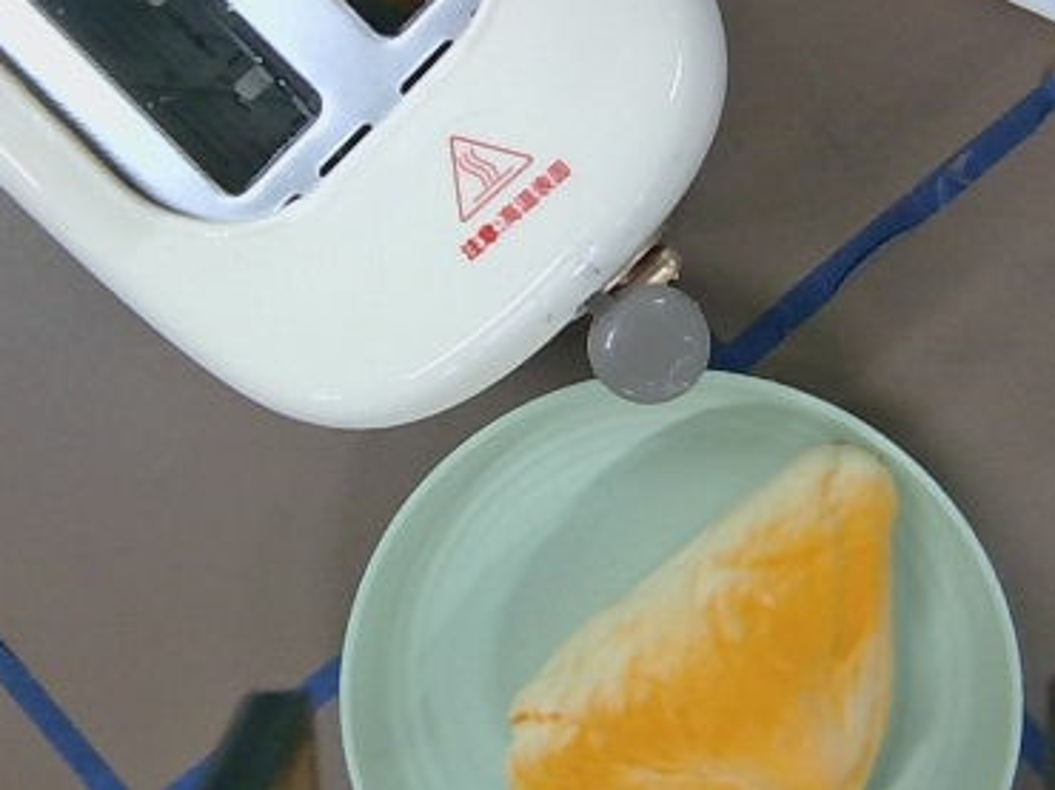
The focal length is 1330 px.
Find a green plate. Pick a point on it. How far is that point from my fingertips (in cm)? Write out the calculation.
Where the fingertips would meet: pixel (673, 723), depth ≈ 16.0 cm
Green plate: pixel (585, 486), depth ≈ 40.2 cm
Ahead = object depth − fingertip depth = 40.2 − 16.0 = 24.2 cm
Right of the fingertips ≈ -0.9 cm
Down from the fingertips ≈ 1.5 cm
Distance = √(ahead² + right² + down²) = √(24.2² + (-0.9)² + 1.5²) = 24.3 cm
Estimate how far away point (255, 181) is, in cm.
25.3
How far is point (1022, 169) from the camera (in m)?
0.39
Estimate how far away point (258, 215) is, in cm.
25.1
